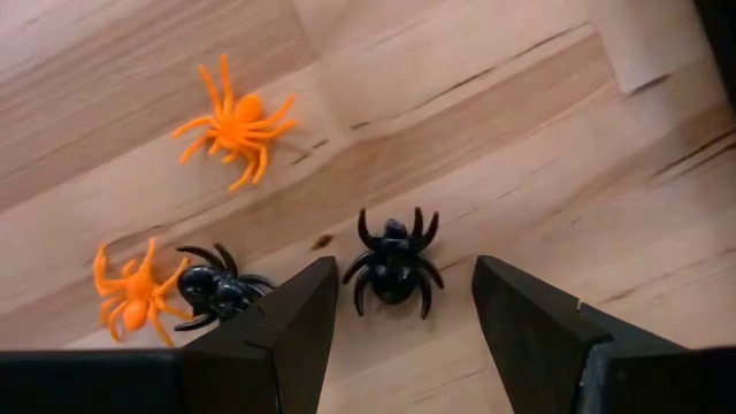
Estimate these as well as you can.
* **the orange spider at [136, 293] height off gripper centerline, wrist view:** down by 0.005 m
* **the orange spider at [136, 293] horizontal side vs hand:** left
